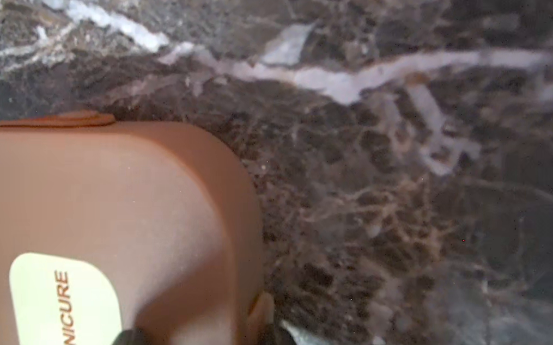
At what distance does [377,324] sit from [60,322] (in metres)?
0.087

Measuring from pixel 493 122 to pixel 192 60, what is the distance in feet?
0.241

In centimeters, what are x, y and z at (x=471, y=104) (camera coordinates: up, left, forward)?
(1.5, -4.1, 9.1)

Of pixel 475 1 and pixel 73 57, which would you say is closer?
pixel 475 1

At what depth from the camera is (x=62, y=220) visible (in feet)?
0.293

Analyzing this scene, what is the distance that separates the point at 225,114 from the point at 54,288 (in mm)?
67

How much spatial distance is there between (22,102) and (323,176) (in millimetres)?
108

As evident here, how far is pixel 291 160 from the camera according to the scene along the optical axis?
0.102 m

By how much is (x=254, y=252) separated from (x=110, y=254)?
36 mm

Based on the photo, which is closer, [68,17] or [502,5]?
[502,5]

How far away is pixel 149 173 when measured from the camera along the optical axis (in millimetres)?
80

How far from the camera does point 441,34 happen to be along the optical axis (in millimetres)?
88

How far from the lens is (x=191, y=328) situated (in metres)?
0.088

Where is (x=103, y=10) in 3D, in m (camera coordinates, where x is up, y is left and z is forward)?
(0.047, 0.054, 0.103)

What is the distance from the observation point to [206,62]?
0.100 m

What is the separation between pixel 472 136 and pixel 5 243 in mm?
125

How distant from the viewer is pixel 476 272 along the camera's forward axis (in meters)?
0.099

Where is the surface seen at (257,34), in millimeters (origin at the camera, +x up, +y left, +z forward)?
(34, 5, 96)

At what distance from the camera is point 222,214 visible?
3.19 inches

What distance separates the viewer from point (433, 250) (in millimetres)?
100
